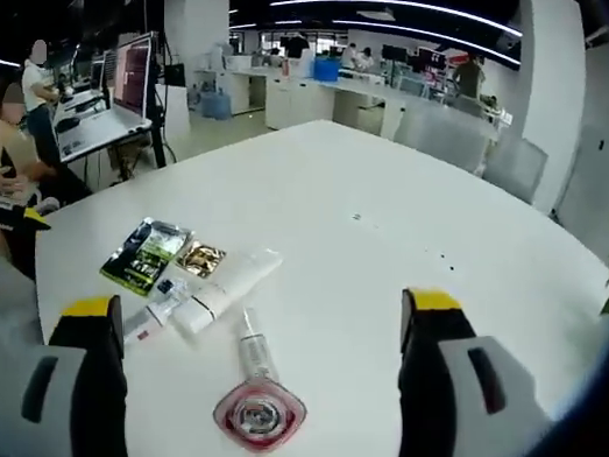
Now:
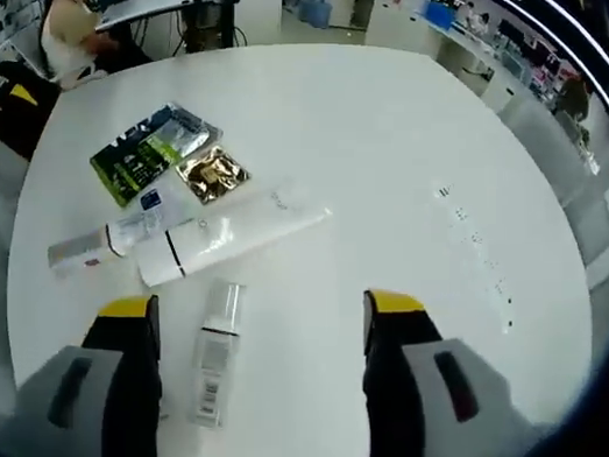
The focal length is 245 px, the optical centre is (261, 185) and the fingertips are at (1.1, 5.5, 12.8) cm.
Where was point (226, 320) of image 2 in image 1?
[252, 328]
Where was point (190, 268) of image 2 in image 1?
[217, 313]
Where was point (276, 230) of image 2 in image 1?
[258, 275]
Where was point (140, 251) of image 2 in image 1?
[178, 314]
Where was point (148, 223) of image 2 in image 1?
[174, 297]
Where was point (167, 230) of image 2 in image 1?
[191, 295]
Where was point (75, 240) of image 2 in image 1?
[125, 323]
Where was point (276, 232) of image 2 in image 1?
[259, 276]
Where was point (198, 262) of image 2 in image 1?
[220, 307]
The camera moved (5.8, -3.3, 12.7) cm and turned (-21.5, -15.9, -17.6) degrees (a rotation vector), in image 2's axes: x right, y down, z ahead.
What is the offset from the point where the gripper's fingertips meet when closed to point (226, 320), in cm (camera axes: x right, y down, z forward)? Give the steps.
In image 1: (252, 328)
Lens distortion: too large to triangulate
Depth by eye ≈ 15.9 cm
Right of the camera ≈ -2.5 cm
Down from the camera ≈ 9.8 cm
Offset = (right, down, depth) − fingertips = (-2.5, 9.8, 15.9) − (1.1, 5.5, 12.8) = (-3.6, 4.3, 3.1) cm
Would closing now pinch that exact spot? no
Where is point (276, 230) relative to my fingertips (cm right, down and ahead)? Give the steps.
In image 1: (258, 275)
Lens distortion: too large to triangulate
Depth by eye ≈ 22.3 cm
Right of the camera = (x − centre x) × depth ÷ focal length = (276 − 261) × 22.3 ÷ 245 = 1.4 cm
Down from the camera = (y − centre y) × depth ÷ focal length = (230 − 185) × 22.3 ÷ 245 = 4.1 cm
Offset = (right, down, depth) − fingertips = (1.4, 4.1, 22.3) − (1.1, 5.5, 12.8) = (0.3, -1.4, 9.5) cm
Would closing now pinch that exact spot? no
